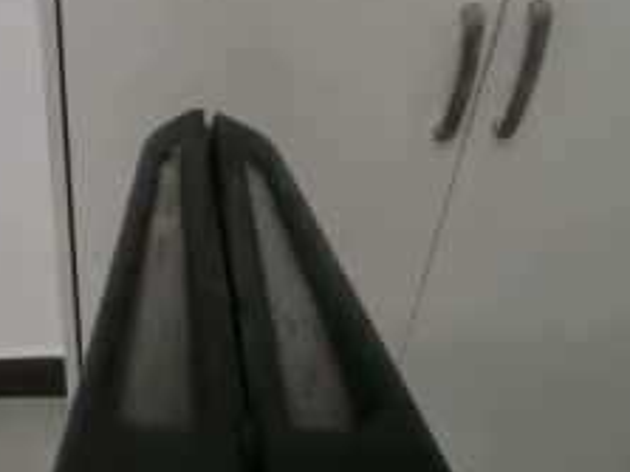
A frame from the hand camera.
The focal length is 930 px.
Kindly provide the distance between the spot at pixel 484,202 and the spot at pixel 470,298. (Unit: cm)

9.2 cm

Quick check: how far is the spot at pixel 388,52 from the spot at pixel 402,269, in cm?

17.8 cm

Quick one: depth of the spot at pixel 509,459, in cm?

83.0 cm

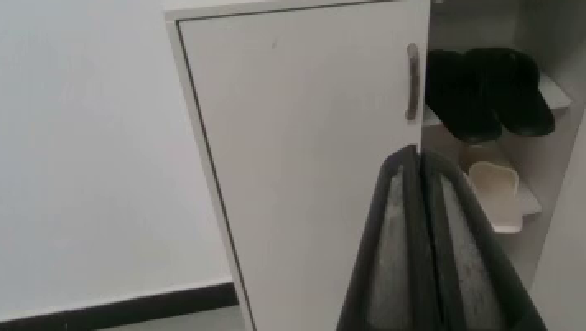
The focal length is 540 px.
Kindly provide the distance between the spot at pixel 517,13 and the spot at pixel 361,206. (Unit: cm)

42.8 cm

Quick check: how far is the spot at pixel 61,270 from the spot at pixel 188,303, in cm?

23.6 cm

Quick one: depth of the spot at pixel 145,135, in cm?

87.4 cm

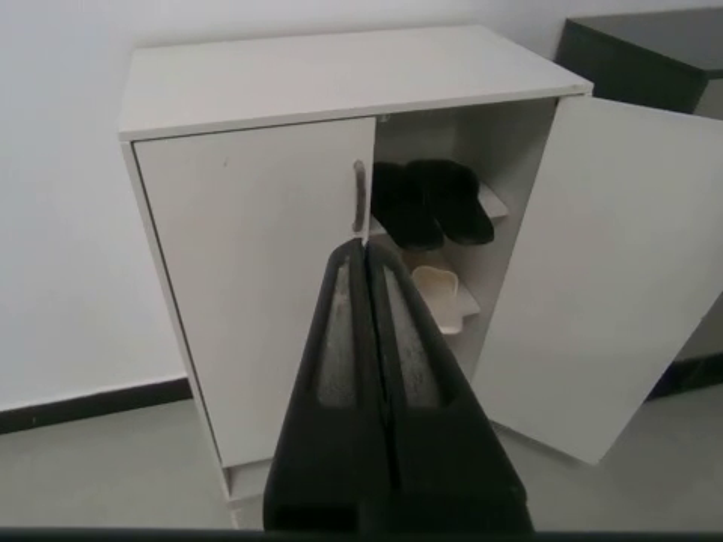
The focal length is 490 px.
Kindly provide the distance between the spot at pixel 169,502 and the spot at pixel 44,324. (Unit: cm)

40.1 cm

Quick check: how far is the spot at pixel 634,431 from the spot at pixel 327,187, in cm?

95.4 cm

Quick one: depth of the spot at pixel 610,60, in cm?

71.3 cm

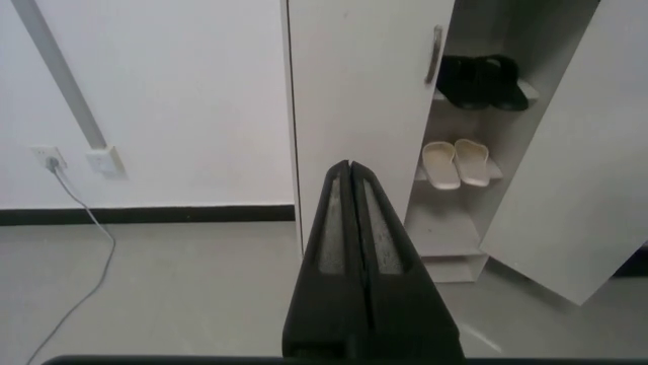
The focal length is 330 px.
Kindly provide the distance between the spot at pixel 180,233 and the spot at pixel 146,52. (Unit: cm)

55.0 cm

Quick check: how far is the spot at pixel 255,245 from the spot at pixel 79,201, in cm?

56.2 cm

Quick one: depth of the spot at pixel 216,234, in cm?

105.2 cm

